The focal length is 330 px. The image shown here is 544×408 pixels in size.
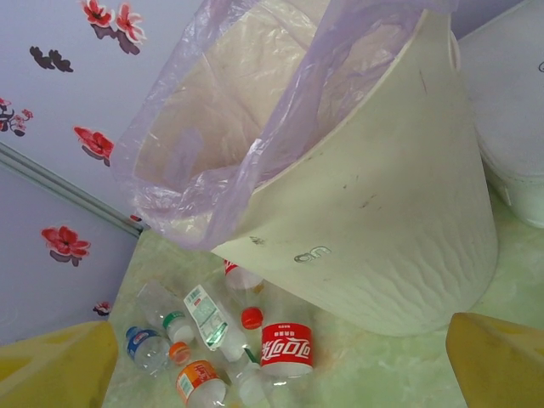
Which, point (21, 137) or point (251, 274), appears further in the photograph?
point (21, 137)

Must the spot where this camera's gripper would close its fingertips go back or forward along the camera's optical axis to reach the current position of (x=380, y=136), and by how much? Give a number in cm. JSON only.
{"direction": "forward", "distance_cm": 5.9}

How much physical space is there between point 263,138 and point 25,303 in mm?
821

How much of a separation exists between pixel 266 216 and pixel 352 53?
0.282 feet

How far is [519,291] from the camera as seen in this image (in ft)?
1.05

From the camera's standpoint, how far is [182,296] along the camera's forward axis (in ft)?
2.12

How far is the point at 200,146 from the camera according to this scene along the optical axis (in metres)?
0.35

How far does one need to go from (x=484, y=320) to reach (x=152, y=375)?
0.62 m

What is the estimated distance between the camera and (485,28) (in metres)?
0.41

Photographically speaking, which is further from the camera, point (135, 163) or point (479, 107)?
point (479, 107)

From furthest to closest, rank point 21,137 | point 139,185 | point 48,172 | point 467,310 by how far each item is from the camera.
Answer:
point 48,172 → point 21,137 → point 467,310 → point 139,185

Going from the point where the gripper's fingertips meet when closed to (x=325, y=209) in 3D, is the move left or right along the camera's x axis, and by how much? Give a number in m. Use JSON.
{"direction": "right", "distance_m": 0.024}

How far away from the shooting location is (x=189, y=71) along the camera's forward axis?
34.3cm

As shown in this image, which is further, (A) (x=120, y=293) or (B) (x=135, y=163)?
(A) (x=120, y=293)

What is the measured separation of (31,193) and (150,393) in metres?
0.56

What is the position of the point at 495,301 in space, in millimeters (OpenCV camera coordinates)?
(222, 97, 329)

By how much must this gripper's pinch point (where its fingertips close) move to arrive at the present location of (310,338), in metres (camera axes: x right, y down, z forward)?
(0.043, 0.127, 0.310)

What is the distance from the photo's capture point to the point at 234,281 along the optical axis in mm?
514

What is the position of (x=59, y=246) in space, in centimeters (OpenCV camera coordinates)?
(-52.4, 10.3, 79.7)

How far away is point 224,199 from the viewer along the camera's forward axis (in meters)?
0.16

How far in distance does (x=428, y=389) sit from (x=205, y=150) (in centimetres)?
33.2

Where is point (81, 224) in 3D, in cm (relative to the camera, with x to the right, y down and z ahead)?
(-50.2, 5.2, 85.4)

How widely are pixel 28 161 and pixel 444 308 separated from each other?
89.6 cm

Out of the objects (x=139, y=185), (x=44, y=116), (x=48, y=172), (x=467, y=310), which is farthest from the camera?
(x=48, y=172)

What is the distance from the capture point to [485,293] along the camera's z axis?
0.34m

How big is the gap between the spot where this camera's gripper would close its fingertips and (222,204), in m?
0.08

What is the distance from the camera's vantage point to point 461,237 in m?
0.25
